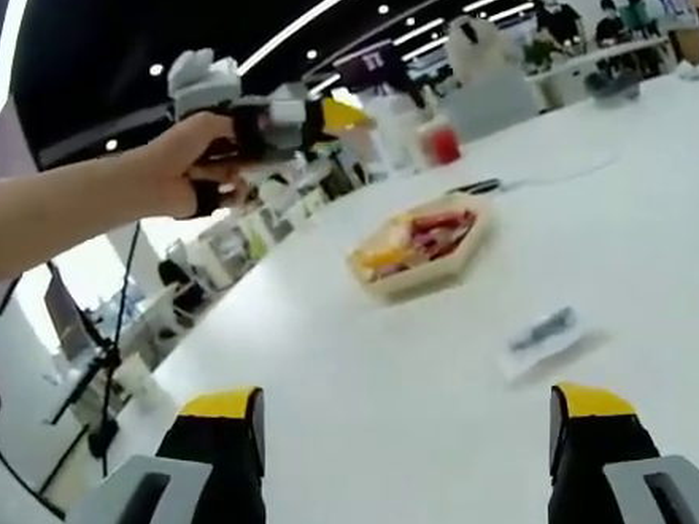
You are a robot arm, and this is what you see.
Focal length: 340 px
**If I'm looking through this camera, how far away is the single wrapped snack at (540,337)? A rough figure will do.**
about 20 centimetres

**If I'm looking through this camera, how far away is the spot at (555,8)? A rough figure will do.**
about 244 centimetres

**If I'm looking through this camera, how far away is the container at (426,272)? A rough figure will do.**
about 35 centimetres

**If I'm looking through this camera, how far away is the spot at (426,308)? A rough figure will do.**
about 34 centimetres

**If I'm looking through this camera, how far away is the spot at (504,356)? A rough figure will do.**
about 21 centimetres

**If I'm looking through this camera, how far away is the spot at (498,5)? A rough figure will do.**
about 408 centimetres

